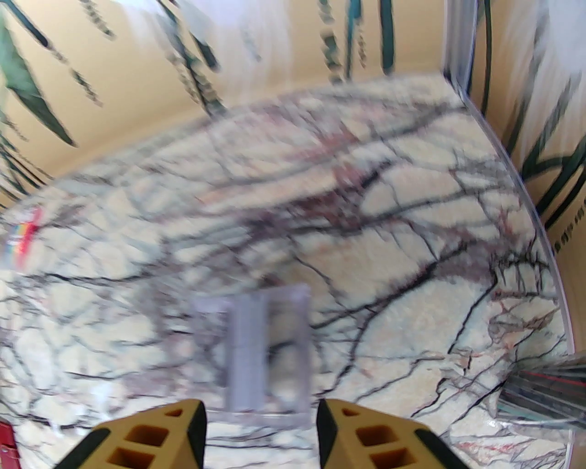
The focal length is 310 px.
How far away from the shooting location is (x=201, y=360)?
0.272 metres

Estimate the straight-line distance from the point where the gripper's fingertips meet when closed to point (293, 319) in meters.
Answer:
0.181

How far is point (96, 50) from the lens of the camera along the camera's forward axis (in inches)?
12.51

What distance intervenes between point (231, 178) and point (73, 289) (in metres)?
0.263

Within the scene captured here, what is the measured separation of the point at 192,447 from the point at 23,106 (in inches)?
22.27

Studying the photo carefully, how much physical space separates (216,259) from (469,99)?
1.542 ft

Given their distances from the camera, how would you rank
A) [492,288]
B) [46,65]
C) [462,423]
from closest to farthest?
[462,423] < [492,288] < [46,65]

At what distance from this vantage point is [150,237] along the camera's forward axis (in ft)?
1.162

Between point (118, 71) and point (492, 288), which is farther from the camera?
point (118, 71)

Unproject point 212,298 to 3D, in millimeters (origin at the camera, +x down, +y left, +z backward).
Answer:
(61, 52, -297)

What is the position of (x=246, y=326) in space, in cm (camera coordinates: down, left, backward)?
(6.2, 1.3, -20.6)

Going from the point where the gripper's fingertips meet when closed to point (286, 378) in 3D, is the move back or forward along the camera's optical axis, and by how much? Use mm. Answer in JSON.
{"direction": "forward", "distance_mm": 156}

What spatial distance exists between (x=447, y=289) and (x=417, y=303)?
1.34 inches

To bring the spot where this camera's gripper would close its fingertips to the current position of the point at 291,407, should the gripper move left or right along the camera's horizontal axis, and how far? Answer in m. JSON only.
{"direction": "right", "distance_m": 0.021}

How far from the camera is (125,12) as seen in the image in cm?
27.9

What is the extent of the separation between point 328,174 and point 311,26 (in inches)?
8.49

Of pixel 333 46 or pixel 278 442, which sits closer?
pixel 278 442

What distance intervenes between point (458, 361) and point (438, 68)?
1.418 feet

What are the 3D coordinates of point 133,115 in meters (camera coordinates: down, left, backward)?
(-0.197, 0.212, -0.436)

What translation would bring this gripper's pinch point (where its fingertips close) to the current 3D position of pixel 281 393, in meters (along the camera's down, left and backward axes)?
(0.086, -0.012, -0.150)

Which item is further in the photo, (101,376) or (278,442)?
(101,376)

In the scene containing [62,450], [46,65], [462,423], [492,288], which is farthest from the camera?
[46,65]

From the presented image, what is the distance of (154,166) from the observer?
41.2 centimetres

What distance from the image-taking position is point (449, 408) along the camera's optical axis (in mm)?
191

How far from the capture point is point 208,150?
1.291ft

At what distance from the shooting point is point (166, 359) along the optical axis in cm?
28.0

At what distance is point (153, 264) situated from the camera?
1.099ft
